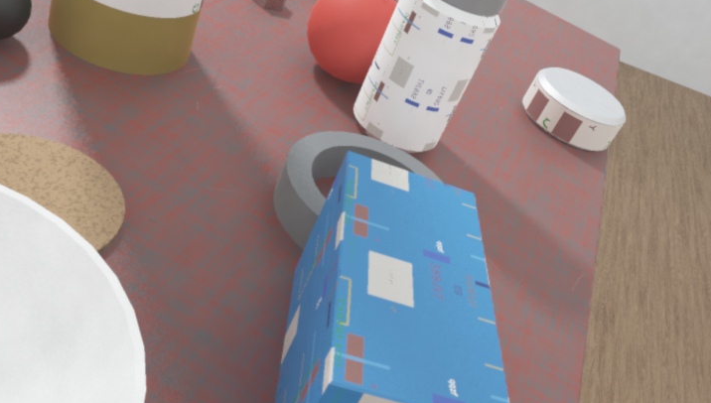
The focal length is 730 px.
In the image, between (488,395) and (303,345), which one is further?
(303,345)

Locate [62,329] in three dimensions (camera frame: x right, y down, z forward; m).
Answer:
(-0.102, 0.044, 0.255)

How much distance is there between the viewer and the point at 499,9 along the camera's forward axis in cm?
44.5

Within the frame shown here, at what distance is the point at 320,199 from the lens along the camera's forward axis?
379 millimetres

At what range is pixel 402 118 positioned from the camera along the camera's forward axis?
1.557 feet

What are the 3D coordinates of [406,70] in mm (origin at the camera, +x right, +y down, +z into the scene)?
(32, -83, 458)

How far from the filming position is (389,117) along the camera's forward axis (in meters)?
0.477

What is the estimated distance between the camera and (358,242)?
27.4 centimetres

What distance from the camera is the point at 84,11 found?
1.396 ft

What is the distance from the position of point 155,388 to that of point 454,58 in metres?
0.270

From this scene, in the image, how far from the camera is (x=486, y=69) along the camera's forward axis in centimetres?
67.3

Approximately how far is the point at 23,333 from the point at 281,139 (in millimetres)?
225

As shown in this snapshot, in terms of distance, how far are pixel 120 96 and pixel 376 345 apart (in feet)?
0.861

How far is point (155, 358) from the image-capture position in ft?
0.968

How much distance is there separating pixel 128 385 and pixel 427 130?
303 mm
